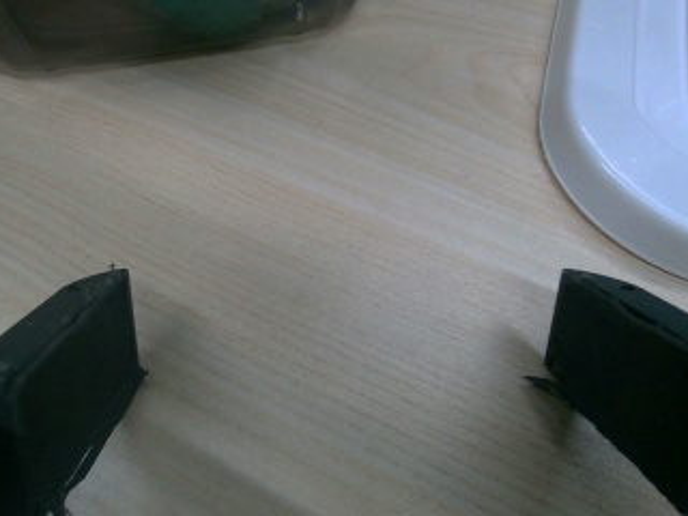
the box located at (112, 33) z-depth: 13 cm
measured depth of pixel (661, 207): 11 cm
spatial distance the box located at (112, 33) to pixel (525, 347): 14 cm
3D distance between pixel (188, 160) and pixel (667, 136): 12 cm
